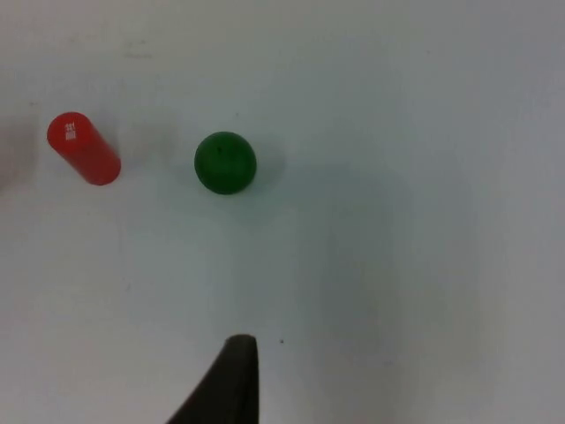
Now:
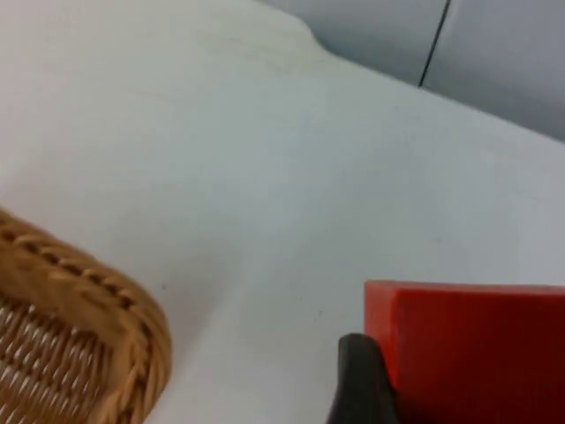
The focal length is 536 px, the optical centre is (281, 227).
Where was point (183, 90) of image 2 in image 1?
out of view
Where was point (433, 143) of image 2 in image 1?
out of view
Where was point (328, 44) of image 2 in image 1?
out of view
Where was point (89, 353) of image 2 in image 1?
out of view
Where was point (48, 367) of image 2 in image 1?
out of view
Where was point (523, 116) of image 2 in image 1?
out of view
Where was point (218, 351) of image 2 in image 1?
out of view
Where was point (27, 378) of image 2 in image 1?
out of view
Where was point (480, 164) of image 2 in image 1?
out of view
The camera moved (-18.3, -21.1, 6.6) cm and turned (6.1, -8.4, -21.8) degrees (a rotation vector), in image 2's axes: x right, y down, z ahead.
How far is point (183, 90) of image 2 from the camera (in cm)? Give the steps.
In image 1: out of view, so can't triangulate
Estimated depth ≈ 50.8 cm
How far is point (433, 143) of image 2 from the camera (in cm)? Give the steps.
In image 1: out of view, so can't triangulate
Estimated depth ≈ 48.3 cm
